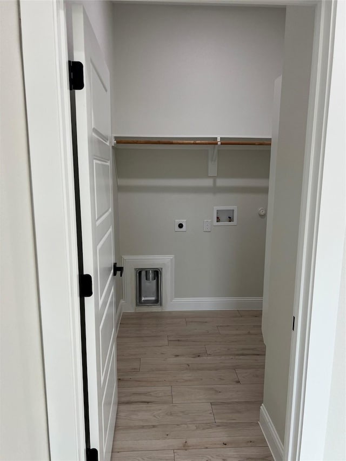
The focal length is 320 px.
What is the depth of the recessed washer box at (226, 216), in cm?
326.8
